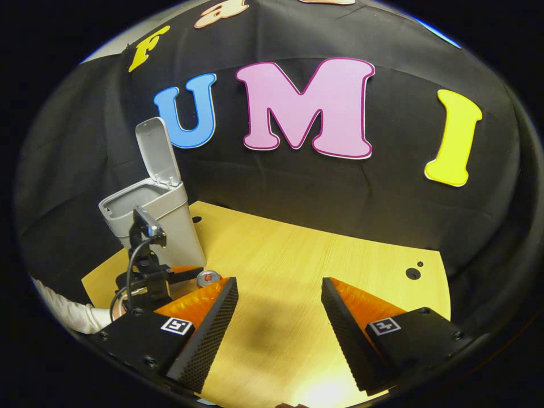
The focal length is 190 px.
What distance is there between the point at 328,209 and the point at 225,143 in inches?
16.36

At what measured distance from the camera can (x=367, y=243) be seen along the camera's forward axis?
22.04 inches

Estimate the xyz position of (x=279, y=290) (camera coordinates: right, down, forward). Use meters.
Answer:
(0.020, 0.265, 0.433)

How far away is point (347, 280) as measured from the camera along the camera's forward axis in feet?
1.445

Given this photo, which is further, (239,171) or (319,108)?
(239,171)

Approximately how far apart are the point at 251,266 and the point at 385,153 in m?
0.520

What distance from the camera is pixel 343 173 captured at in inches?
18.18

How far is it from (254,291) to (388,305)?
1.380 ft

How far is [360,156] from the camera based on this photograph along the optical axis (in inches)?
16.17

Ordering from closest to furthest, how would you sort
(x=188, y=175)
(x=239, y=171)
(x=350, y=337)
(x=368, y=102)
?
(x=350, y=337) → (x=368, y=102) → (x=239, y=171) → (x=188, y=175)

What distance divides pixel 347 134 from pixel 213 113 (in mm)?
408

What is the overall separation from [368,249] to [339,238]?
0.365 feet

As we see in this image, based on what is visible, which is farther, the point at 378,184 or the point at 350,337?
the point at 378,184

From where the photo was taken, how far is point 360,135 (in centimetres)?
37.9

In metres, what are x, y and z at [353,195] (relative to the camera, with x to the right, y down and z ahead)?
(0.239, -0.028, 0.489)

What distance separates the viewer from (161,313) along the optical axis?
75 mm

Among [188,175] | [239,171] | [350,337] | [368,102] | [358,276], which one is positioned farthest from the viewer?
[188,175]

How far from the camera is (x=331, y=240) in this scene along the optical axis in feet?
1.934

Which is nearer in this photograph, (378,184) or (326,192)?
(378,184)

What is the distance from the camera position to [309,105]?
38.5 cm

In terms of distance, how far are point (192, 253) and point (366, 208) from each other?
53.9 cm

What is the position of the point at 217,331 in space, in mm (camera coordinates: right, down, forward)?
(-34, 87, 79)

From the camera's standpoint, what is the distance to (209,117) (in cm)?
50.1
